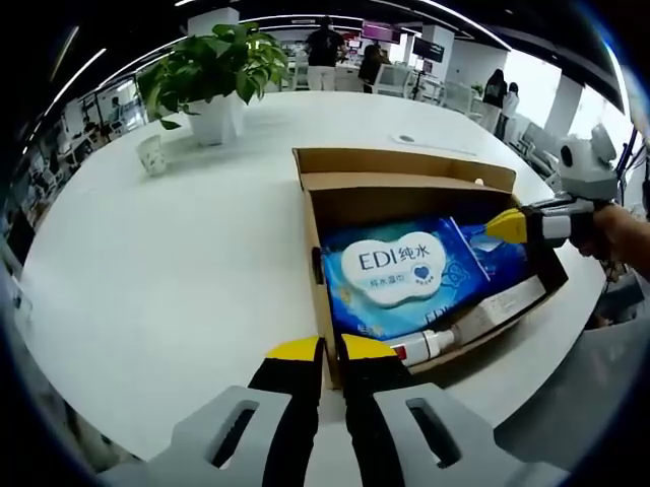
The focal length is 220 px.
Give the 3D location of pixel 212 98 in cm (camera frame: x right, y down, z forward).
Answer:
(-24.9, -29.7, 32.1)

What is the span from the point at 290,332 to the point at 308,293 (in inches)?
1.78

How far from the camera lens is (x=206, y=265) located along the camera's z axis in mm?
227

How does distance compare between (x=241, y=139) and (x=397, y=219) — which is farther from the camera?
(x=241, y=139)

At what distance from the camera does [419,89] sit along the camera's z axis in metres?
3.175

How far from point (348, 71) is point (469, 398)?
10.542 ft

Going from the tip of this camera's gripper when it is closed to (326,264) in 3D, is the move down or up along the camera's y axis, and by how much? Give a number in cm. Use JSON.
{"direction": "up", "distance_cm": 2.9}

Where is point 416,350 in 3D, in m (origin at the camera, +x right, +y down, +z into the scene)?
(0.072, 0.093, 0.156)

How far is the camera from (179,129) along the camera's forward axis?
1.788 ft

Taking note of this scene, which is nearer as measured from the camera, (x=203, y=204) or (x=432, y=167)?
(x=203, y=204)

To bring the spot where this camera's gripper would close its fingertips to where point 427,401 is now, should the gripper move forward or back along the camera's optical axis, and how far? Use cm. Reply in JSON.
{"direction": "back", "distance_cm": 7.6}

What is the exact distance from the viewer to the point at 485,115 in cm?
271.5

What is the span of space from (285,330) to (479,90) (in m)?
4.520

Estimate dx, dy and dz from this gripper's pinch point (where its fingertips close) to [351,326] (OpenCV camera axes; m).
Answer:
(0.019, 0.019, 0.041)

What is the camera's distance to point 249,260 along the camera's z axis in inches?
9.36

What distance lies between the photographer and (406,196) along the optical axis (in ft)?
0.680

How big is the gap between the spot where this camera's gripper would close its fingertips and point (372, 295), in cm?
7.5

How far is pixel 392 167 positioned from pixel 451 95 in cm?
305.5

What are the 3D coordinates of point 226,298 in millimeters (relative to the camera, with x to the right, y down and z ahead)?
(-113, 62, 205)

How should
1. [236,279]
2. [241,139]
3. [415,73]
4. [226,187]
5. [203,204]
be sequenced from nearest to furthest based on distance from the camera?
[236,279] → [203,204] → [226,187] → [241,139] → [415,73]

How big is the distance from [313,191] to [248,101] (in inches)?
11.21

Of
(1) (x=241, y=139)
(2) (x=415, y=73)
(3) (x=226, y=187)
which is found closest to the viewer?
(3) (x=226, y=187)

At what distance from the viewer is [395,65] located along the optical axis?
1.853m

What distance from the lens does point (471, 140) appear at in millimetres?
605

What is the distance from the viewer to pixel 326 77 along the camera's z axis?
215.3 centimetres

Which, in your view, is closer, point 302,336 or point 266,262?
point 302,336

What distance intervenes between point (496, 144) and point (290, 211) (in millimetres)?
941
